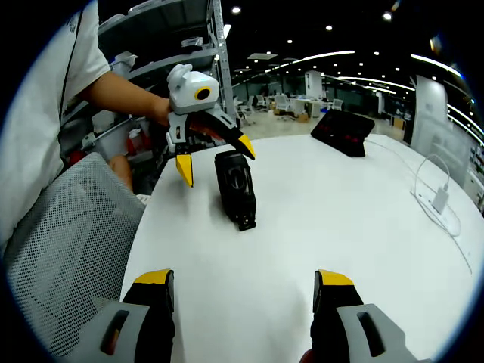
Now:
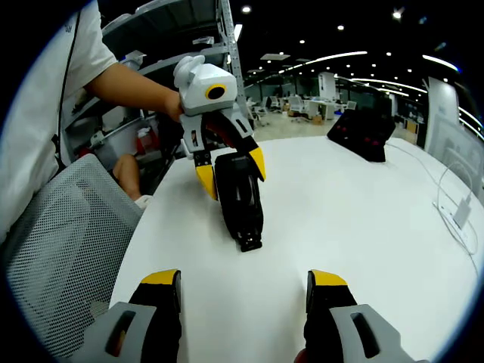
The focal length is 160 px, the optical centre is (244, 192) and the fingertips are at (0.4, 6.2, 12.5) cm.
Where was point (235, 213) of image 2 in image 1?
[233, 199]
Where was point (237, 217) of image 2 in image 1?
[235, 202]
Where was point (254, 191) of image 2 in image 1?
[248, 181]
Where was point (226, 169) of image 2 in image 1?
[225, 164]
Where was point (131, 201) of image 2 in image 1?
[134, 196]
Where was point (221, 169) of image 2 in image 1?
[221, 164]
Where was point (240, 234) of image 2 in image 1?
[237, 216]
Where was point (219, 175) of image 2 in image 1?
[219, 169]
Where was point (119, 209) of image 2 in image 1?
[124, 204]
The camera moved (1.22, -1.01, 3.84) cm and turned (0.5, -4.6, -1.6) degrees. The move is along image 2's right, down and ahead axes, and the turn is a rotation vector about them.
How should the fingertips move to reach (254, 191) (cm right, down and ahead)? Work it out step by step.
Match in image 1: (248, 181)
Lens distortion: small
Without the rotation = (248, 181) rotated by (-0.5, 4.6, 1.6) degrees = (261, 183)
Shift in y = 183 − 191 = -8 px, too small to triangulate
Depth by eye ≈ 16.9 cm
Right of the camera = (x − centre x) × depth ÷ focal length = (254 − 244) × 16.9 ÷ 160 = 1.1 cm
Down from the camera = (y − centre y) × depth ÷ focal length = (191 − 192) × 16.9 ÷ 160 = -0.1 cm
From the fingertips = (right, down, depth) − fingertips = (1.1, -0.1, 16.9) − (0.4, 6.2, 12.5) = (0.7, -6.3, 4.4) cm
Would closing now pinch that exact spot? no
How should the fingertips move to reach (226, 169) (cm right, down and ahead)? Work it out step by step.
Match in image 1: (225, 164)
Lens distortion: small
Without the rotation = (225, 164) rotated by (-0.5, 4.6, 1.6) degrees = (239, 165)
Shift in x = 239 − 226 = 13 px
Pixels from centre = 239 − 244 = -5 px
Depth = (focal length × move right − pixels from centre × move ahead) ÷ shift = (160 × 1.22 − (-5) × 3.84) ÷ 13 = (195.2 − (-19.2)) ÷ 13 = 214.4 ÷ 13 = 16.5 cm
Right of the camera = (x − centre x) × depth ÷ focal length = (226 − 244) × 16.5 ÷ 160 = -1.9 cm
Down from the camera = (y − centre y) × depth ÷ focal length = (169 − 192) × 16.5 ÷ 160 = -2.4 cm
From the fingertips = (right, down, depth) − fingertips = (-1.9, -2.4, 16.5) − (0.4, 6.2, 12.5) = (-2.3, -8.6, 4.0) cm
Would closing now pinch that exact spot? no
